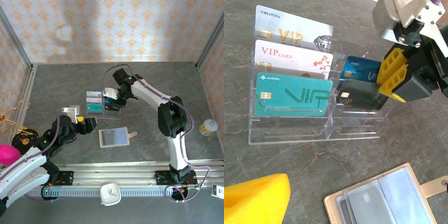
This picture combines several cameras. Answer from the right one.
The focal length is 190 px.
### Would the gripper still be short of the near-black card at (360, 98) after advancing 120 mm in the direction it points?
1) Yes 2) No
1

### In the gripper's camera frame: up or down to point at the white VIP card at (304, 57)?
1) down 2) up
2

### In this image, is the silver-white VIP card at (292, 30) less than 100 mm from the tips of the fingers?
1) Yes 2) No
2

